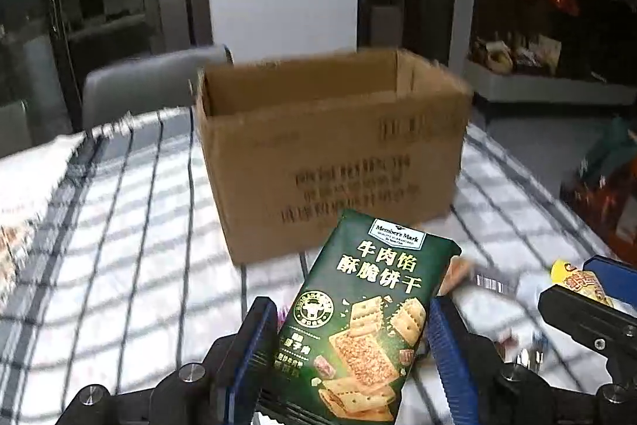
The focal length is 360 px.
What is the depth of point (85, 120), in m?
0.61
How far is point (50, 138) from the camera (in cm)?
127.5
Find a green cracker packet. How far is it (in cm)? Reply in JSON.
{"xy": [354, 326], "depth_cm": 11.2}
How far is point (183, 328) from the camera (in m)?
0.27
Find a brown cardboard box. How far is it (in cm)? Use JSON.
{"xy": [302, 138], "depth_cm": 26.4}
